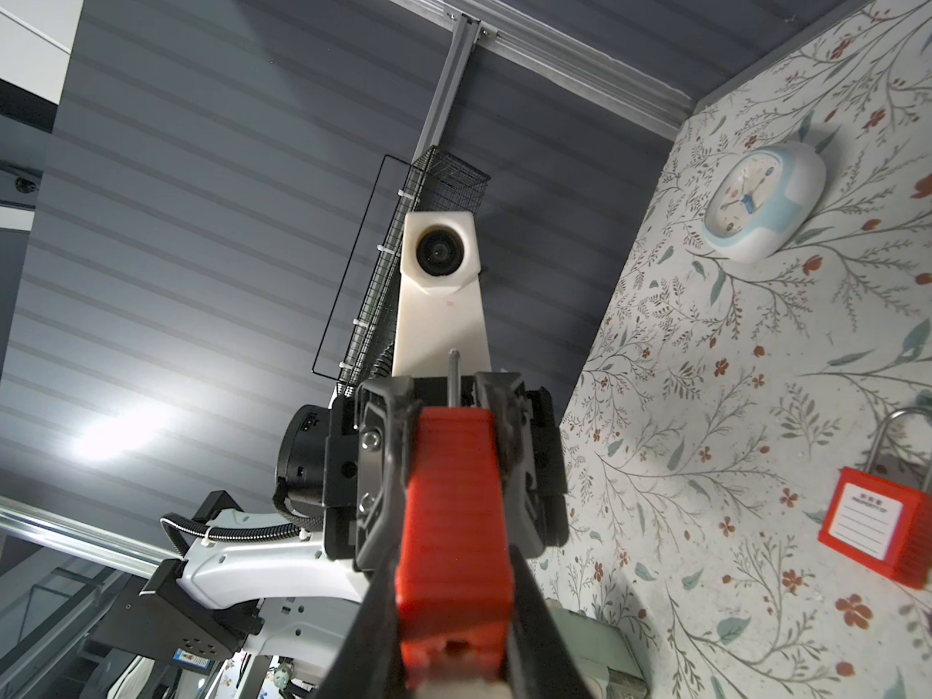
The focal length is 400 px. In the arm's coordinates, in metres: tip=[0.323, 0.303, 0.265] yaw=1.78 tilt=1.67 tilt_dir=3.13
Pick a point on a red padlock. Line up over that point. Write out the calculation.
Red padlock: at (448, 518)
Where the gripper would land: right of the picture
Offset right in the picture ≈ 0.022 m (as if seen from straight overhead; perspective puts the point's pixel left of the landing spot)
Offset up in the picture ≈ -0.016 m
Picture right, in the arm's axes = (cos(yaw), sin(yaw)) = (cos(1.78), sin(1.78)) = (-0.208, 0.978)
Picture up, in the arm's axes = (-sin(yaw), cos(yaw)) = (-0.978, -0.208)
Move = offset right × picture right + offset up × picture up = 0.022 × (-0.208, 0.978) + (-0.016) × (-0.978, -0.208) = (0.011, 0.025) m
Target = tip + move = (0.323, 0.303) + (0.011, 0.025) = (0.334, 0.328) m
Distance to move = √(0.011² + 0.025²) = 0.027 m
Already lined up (within 0.02 m)? 0.027 ≥ 0.02, so no
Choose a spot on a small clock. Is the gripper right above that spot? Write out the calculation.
Small clock: at (760, 195)
Where the gripper would land: right of the picture
Offset right in the picture ≈ 0.215 m (as if seen from straight overhead; perspective puts the point's pixel left of the landing spot)
Offset up in the picture ≈ 0.286 m
Picture right, in the arm's axes = (cos(yaw), sin(yaw)) = (cos(1.78), sin(1.78)) = (-0.208, 0.978)
Picture up, in the arm's axes = (-sin(yaw), cos(yaw)) = (-0.978, -0.208)
Move = offset right × picture right + offset up × picture up = 0.215 × (-0.208, 0.978) + 0.286 × (-0.978, -0.208) = (-0.324, 0.151) m
Target = tip + move = (0.323, 0.303) + (-0.324, 0.151) = (-0.001, 0.454) m
Distance to move = √((-0.324)² + 0.151²) = 0.357 m
Lined up (within 0.02 m)? 0.357 ≥ 0.02, so no
